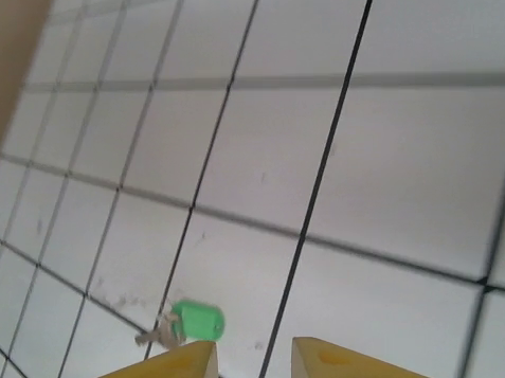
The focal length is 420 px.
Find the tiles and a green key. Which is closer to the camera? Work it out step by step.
Tiles: at (415, 213), depth ≈ 21.5 cm
Green key: at (195, 321), depth ≈ 28.4 cm
Depths: 21.5 < 28.4
Answer: tiles
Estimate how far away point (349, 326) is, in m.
0.22
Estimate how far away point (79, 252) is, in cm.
39.4
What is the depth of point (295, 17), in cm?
29.8
